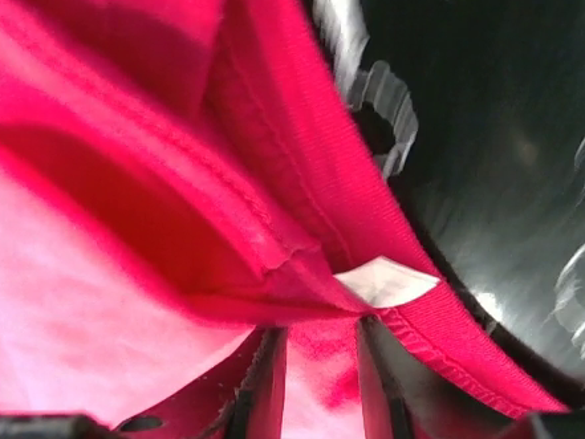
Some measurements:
1. Find out if the point at <41, 224> is farther than 6 cm from the camera
Write 1 for yes and 0 for no.
1
2. Is the point at <311, 411> in front of the point at <564, 296>, as seen from the camera? Write 1 for yes and 0 for no.
0
3. Tell me the distance from the camera to the point at <576, 236>.
~12 cm
4. Report the depth value at the point at <321, 364>.
~15 cm
5. The point at <288, 422> and the point at <446, 269>: which is further from the camera?
The point at <288, 422>
